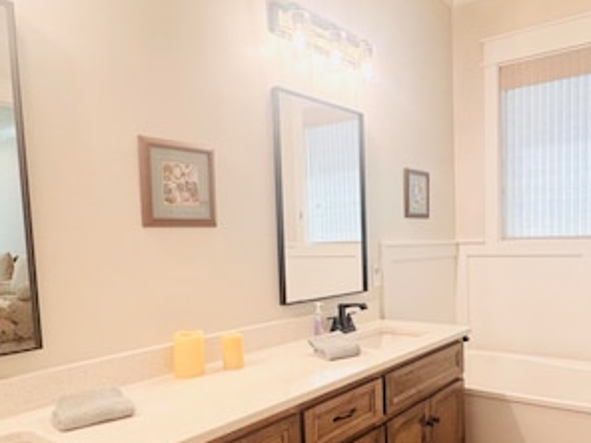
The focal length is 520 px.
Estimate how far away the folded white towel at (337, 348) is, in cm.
192.8
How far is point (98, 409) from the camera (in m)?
1.29
